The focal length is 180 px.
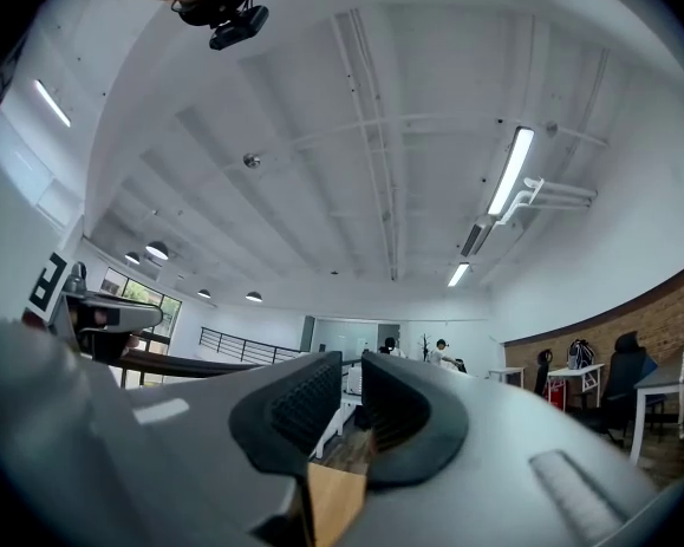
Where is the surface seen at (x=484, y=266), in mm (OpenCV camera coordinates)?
(3283, -137, 3380)

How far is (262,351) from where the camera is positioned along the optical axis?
5306mm

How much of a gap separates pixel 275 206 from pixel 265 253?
207.2 cm

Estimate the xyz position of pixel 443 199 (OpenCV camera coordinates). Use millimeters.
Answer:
(1557, -1144, 2353)

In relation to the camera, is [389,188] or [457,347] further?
[457,347]

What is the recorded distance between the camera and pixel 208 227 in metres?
3.823

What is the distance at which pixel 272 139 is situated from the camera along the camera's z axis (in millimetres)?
1883

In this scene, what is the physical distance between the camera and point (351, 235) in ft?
12.445

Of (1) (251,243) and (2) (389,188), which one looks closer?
(2) (389,188)

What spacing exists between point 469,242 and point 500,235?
77.1 centimetres

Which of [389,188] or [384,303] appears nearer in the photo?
[389,188]

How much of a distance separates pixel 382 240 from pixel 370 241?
0.275m

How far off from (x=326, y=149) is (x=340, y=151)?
0.634 ft

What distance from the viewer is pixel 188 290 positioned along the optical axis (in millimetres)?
5424

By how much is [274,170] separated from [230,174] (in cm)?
81.5

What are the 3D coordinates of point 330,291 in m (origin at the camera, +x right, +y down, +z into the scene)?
(-0.381, 0.572, 5.683)

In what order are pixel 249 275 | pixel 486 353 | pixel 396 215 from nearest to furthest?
pixel 396 215 < pixel 486 353 < pixel 249 275

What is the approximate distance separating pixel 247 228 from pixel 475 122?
4610 mm

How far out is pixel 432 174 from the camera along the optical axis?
2034mm

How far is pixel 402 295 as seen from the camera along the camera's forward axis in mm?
4970

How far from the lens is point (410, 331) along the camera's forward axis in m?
4.584

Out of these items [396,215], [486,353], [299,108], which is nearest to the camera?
[299,108]

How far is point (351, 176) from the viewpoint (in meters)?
2.405
